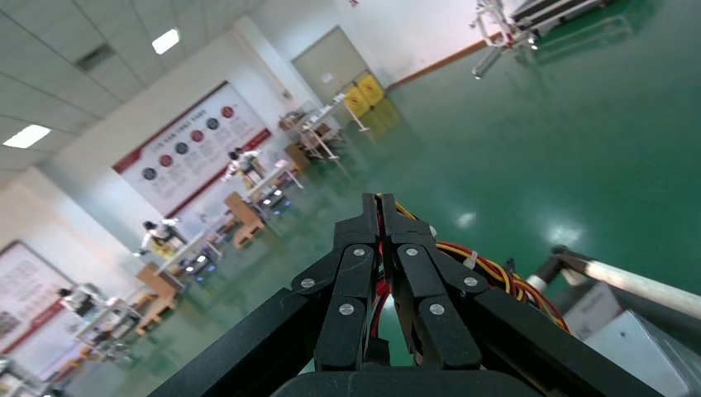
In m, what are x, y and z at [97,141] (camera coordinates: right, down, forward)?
(-5.042, -1.195, 7.060)

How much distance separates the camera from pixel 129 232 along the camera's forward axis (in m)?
7.235

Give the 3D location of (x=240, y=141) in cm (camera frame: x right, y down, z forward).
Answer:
(-254.1, -137.9, 810.4)

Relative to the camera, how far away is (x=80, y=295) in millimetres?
6578

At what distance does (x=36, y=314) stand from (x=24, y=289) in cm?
51.0

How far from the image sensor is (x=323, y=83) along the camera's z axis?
8273 millimetres

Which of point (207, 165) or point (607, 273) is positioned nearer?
point (607, 273)

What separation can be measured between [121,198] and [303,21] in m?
5.387

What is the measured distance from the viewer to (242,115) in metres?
8.102

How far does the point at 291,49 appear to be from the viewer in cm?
800.6

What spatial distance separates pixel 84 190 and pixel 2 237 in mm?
1441

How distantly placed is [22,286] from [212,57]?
5620 mm

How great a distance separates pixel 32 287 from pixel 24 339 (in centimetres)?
91.7

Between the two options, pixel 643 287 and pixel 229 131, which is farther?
pixel 229 131

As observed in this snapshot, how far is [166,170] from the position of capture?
757.8 cm

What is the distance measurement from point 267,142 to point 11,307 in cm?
555.2

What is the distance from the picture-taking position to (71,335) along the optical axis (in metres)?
6.589

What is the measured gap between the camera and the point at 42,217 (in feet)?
21.413

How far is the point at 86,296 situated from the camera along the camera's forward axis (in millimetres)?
6609

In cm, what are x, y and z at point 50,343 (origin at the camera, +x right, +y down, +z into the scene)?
(-548.7, 256.0, 646.5)

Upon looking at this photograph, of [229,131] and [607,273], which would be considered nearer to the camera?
[607,273]
